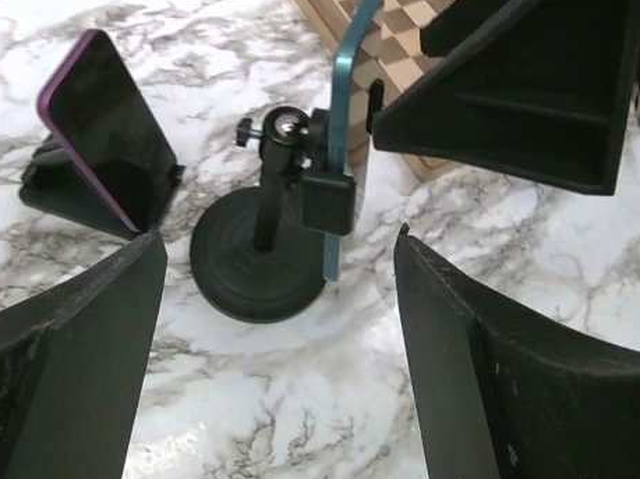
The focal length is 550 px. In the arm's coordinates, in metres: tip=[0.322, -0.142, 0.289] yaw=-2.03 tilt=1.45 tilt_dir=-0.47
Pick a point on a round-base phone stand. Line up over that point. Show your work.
Round-base phone stand: pixel (257, 244)
Where the gripper would land: (248, 419)
Gap right in the image ≈ 0.000 m
Gap up in the image ≈ 0.114 m
Image right, in the arm's axes = (cos(yaw), sin(yaw)) = (cos(-2.03), sin(-2.03)) = (-0.443, -0.896)
Image up, in the arm's axes = (-sin(yaw), cos(yaw)) = (0.896, -0.443)
Move = gap right * image right + gap up * image up = 0.000 * (-0.443, -0.896) + 0.114 * (0.896, -0.443) = (0.102, -0.051) m
Target = tip + move = (0.322, -0.142) + (0.102, -0.051) = (0.424, -0.193) m
Length of the move = sqrt(0.102^2 + (-0.051)^2) = 0.114 m
Lined up already (within 0.02 m)? 0.114 >= 0.02, so no
